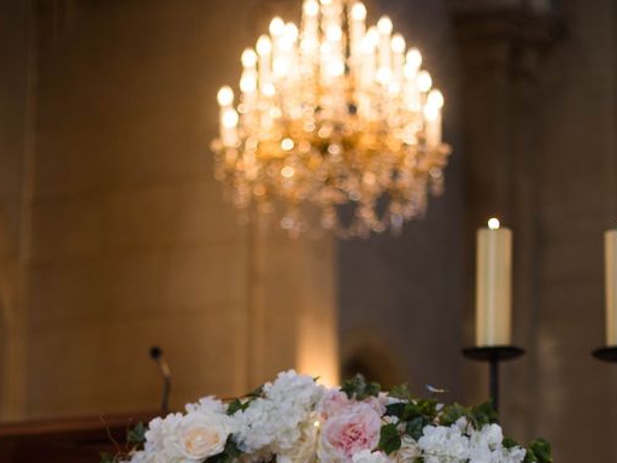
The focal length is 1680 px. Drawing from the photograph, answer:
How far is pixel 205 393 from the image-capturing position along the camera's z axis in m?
9.94

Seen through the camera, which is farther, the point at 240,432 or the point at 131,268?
the point at 131,268

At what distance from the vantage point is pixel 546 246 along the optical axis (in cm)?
1344

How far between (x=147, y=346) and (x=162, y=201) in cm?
90

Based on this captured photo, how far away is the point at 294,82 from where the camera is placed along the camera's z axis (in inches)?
365

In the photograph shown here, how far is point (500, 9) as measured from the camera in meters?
13.2

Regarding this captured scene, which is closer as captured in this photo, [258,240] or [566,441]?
[258,240]

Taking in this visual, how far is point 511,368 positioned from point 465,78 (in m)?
2.35

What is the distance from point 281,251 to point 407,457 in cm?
708

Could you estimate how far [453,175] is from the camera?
13.2m

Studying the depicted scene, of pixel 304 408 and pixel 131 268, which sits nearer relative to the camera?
pixel 304 408

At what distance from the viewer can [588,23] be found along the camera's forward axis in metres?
13.6

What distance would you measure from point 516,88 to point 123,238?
440cm

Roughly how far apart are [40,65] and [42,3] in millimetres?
404

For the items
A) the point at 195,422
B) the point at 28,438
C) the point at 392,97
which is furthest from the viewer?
the point at 392,97

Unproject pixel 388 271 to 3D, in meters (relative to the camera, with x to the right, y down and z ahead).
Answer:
(0.54, 0.27, 11.39)

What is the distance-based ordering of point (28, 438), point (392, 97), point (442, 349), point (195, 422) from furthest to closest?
point (442, 349)
point (392, 97)
point (28, 438)
point (195, 422)

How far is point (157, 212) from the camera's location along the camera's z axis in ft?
34.0

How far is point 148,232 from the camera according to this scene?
10.4m

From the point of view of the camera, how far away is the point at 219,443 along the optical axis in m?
2.96

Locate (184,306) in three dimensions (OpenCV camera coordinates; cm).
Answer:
(-74, 45, 1012)

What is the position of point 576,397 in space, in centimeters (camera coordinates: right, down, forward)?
(207, 128, 1299)

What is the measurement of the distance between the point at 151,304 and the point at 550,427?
4.13m
